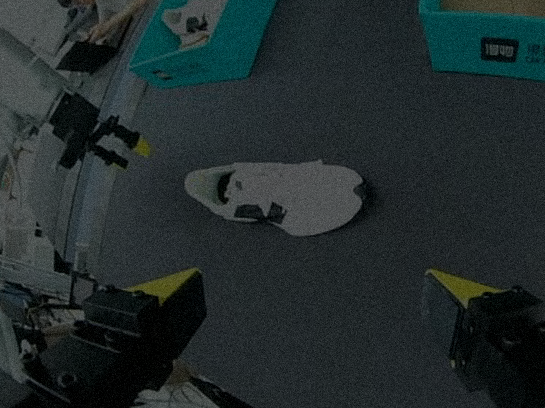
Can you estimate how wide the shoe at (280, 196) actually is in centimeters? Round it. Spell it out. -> Ten centimetres
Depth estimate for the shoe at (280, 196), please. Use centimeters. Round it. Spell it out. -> Forty-six centimetres
